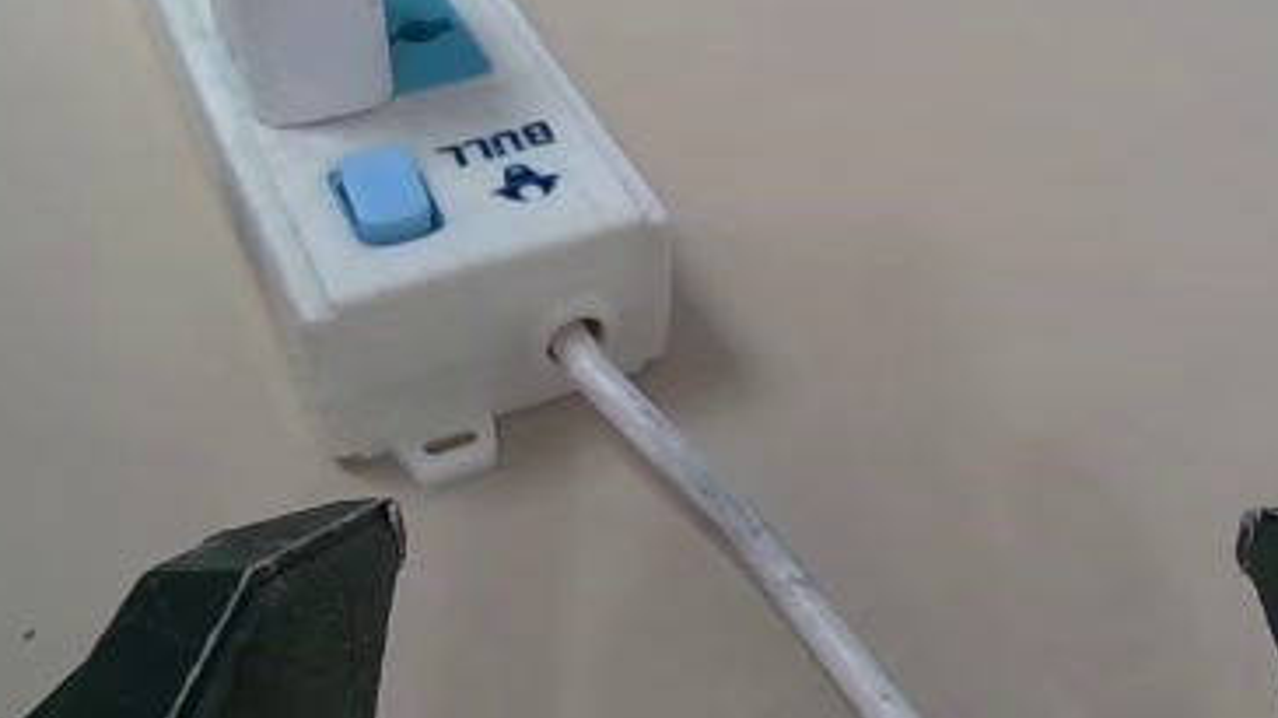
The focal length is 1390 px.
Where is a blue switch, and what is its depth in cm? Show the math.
Location: (386, 197)
Opposite edges: (343, 213), (426, 176)
Apparent size = sqrt((426 - 343)^2 + (213 - 176)^2) = 91 px
True size: about 1.3 cm
Depth = focal length * true size / apparent size = 1390 * 1.3 / 91 = 19.9 cm
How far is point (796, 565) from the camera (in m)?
0.190
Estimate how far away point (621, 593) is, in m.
0.195
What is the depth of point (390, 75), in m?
0.206
